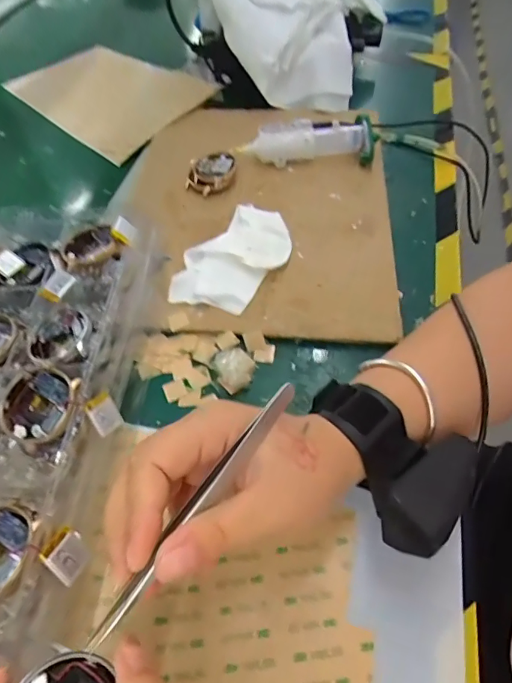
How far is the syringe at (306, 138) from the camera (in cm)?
46.4
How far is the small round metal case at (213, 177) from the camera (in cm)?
45.0
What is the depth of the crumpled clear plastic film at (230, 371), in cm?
33.4
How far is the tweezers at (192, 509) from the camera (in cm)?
19.0
